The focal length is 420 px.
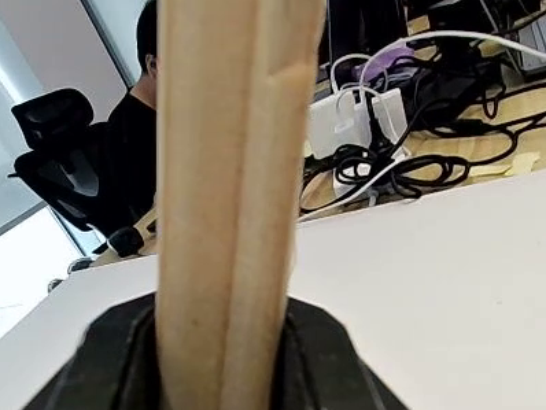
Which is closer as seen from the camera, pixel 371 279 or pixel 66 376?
pixel 66 376

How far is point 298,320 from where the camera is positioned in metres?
0.077

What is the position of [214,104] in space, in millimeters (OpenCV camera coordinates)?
(-9, -15, 67)

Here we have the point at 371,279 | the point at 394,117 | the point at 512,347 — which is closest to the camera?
the point at 512,347

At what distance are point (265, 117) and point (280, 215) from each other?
0.015 m

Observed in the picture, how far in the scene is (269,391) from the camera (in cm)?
7.4

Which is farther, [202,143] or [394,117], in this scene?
[394,117]

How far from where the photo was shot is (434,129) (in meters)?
0.597

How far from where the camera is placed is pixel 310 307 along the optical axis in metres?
0.082

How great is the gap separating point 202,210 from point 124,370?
29 mm

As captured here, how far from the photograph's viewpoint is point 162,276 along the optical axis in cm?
6.9

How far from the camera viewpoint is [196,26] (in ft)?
0.214

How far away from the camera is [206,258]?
0.068 metres

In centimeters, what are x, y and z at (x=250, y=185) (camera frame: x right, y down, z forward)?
(-0.4, -0.3, 6.8)

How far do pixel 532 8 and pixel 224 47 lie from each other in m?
0.890

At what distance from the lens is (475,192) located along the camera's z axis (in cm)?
41.2

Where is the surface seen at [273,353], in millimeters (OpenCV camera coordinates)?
(0, 27, 73)

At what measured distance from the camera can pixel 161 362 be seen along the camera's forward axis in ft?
0.234

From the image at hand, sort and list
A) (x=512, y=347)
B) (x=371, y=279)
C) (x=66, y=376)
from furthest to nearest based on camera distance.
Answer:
(x=371, y=279) > (x=512, y=347) > (x=66, y=376)

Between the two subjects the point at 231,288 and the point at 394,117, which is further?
the point at 394,117

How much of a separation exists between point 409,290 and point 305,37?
0.289 metres

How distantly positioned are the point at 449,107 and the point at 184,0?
61.5 centimetres

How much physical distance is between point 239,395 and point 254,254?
0.027 metres
